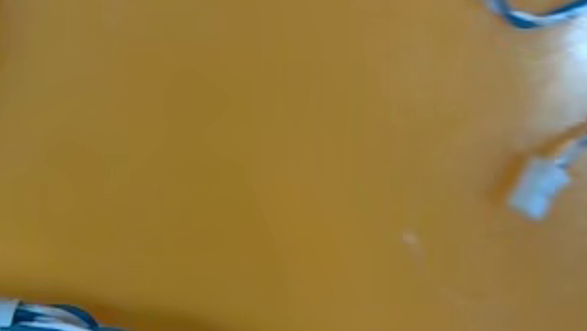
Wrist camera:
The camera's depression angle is 76°.
